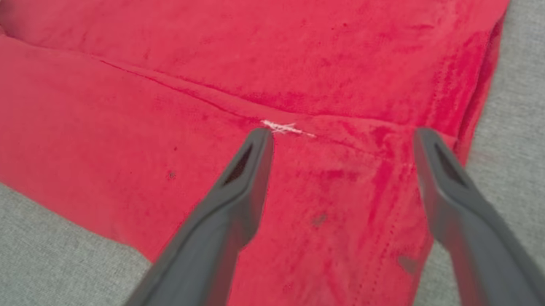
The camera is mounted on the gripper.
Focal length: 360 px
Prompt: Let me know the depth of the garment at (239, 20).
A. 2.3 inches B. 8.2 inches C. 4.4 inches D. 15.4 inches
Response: B

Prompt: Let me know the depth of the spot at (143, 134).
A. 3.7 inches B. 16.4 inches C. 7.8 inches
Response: C

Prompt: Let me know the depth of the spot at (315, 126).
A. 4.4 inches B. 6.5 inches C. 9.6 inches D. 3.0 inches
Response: B

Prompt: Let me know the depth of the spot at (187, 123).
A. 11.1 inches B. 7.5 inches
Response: B

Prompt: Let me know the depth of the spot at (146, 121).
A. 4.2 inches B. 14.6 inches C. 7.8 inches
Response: C

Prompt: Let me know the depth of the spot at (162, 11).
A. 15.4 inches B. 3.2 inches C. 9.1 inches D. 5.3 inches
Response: C

